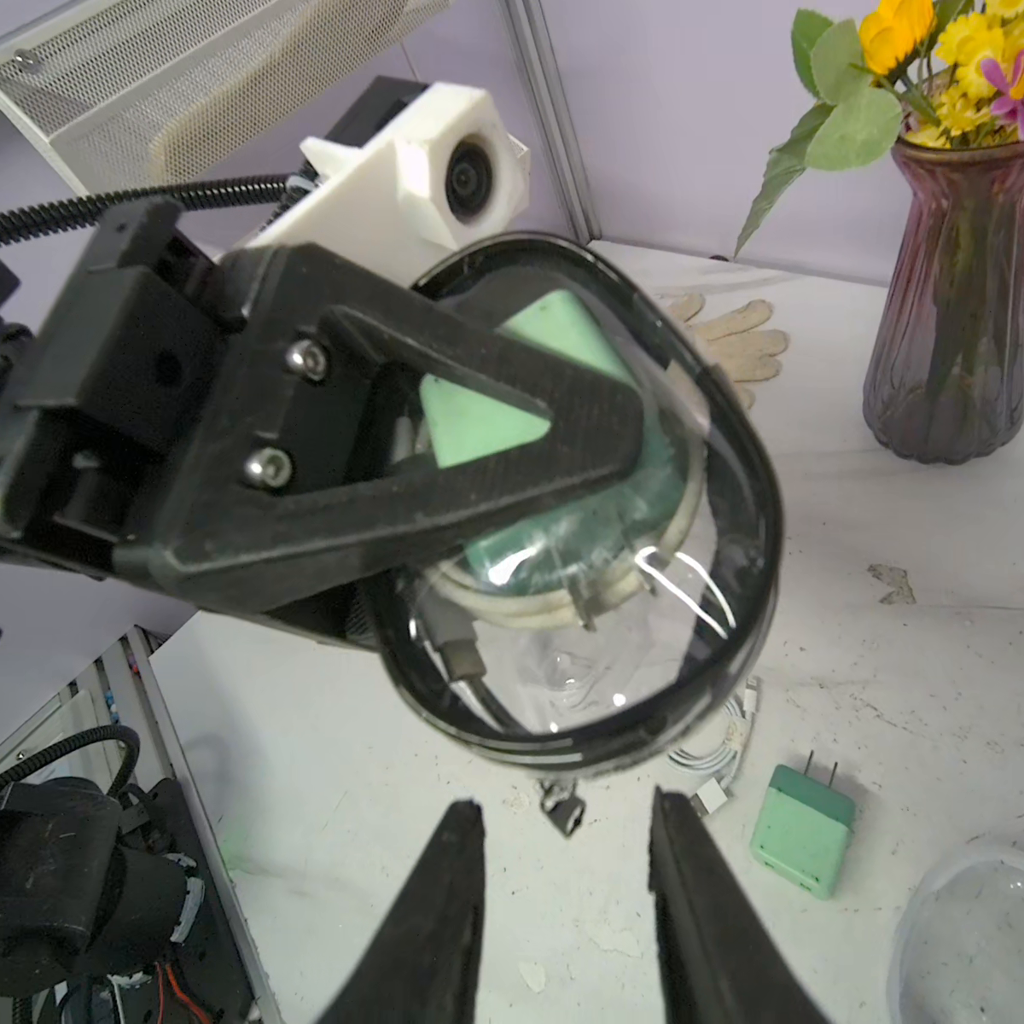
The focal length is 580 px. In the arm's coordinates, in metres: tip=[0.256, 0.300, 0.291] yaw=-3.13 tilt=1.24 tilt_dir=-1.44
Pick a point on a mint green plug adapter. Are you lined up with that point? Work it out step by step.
Mint green plug adapter: at (806, 816)
Where the gripper would land if lowered vertically: (563, 828)
Offset right in the image ≈ 0.051 m
Offset up in the image ≈ 0.066 m
Image right, in the arm's axes = (cos(yaw), sin(yaw)) = (cos(-3.13), sin(-3.13)) = (-1.000, -0.012)
Image up, in the arm's axes = (-sin(yaw), cos(yaw)) = (0.012, -1.000)
Move = offset right × image right + offset up × image up = 0.051 × (-1.000, -0.012) + 0.066 × (0.012, -1.000) = (-0.050, -0.067) m
Target = tip + move = (0.256, 0.300) + (-0.050, -0.067) = (0.206, 0.233) m
Distance to move = √((-0.050)² + (-0.067)²) = 0.084 m
Lined up (within 0.02 m)? 0.084 ≥ 0.02, so no
